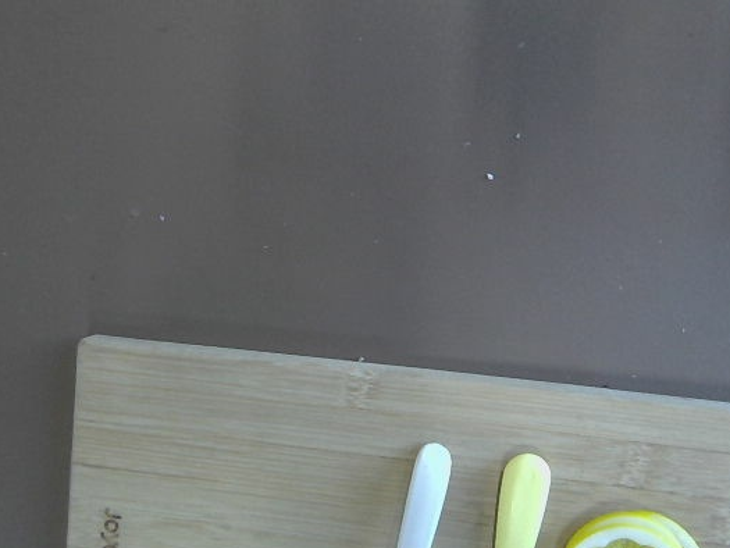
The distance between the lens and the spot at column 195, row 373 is 316 millimetres.
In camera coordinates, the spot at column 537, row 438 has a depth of 302 millimetres.
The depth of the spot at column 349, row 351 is 324 millimetres.
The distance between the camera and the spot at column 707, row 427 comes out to 295 millimetres.
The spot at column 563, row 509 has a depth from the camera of 302 millimetres.
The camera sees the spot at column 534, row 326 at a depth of 315 millimetres.
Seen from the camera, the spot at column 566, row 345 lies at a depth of 314 millimetres.
